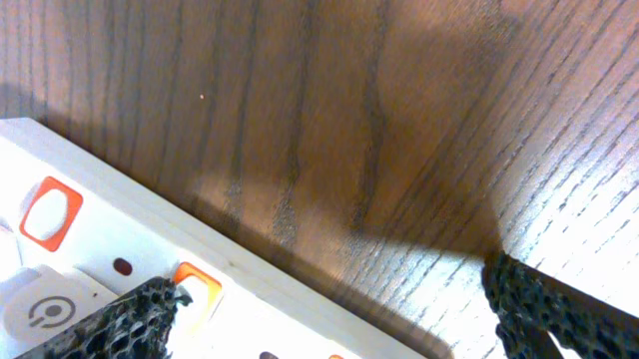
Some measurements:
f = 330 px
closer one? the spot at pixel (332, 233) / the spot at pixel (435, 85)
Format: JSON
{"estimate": "spot at pixel (435, 85)"}
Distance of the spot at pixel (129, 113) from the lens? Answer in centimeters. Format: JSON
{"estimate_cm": 11.6}
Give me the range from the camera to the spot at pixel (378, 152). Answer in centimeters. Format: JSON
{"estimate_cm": 9.7}
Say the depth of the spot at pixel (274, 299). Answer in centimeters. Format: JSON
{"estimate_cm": 10.4}
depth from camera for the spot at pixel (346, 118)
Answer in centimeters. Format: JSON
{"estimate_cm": 9.6}
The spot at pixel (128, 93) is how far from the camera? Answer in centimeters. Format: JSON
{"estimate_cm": 11.3}
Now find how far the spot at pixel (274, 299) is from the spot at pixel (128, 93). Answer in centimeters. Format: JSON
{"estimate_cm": 8.7}
